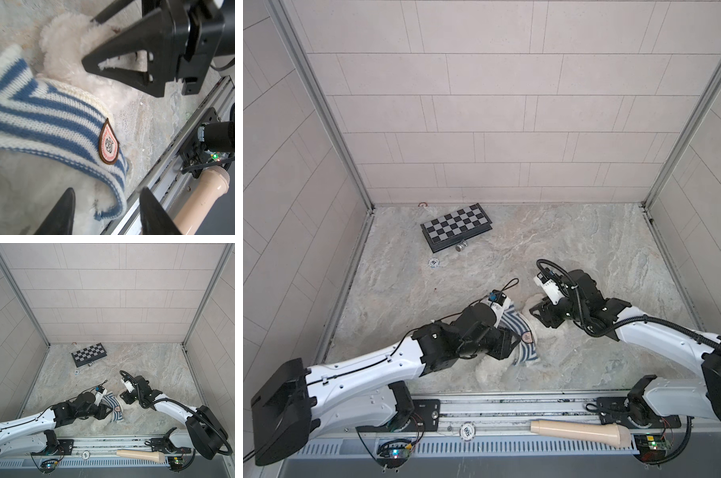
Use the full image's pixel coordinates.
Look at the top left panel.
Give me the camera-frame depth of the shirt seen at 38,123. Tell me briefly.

Around 112 millimeters.

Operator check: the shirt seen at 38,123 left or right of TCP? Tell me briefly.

Left for the shirt seen at 38,123.

